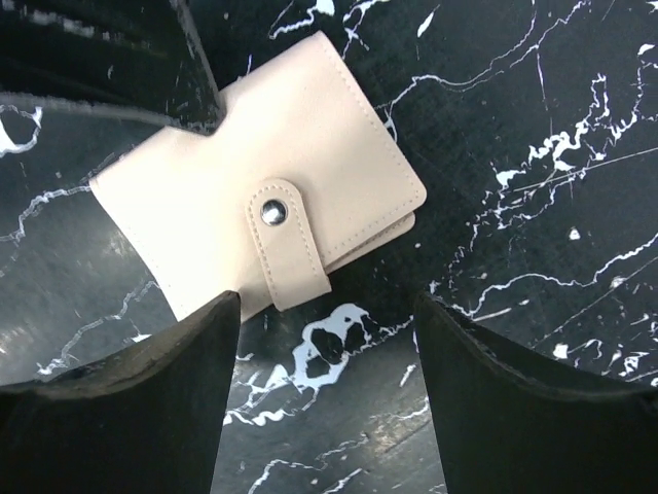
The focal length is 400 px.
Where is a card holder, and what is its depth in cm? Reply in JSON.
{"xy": [257, 208], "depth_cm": 14.6}
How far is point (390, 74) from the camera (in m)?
0.16
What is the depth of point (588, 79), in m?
0.15
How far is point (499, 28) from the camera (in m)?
0.15
